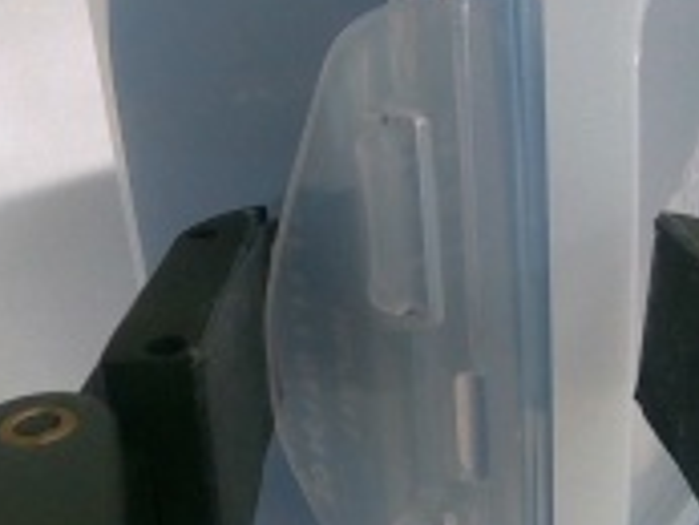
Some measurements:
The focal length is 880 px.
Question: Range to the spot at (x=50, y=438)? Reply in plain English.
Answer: Around 2.9 inches.

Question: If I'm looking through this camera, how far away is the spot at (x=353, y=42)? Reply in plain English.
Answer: About 3.9 inches.

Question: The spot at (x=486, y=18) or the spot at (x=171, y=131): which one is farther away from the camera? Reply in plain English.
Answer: The spot at (x=171, y=131) is further away.

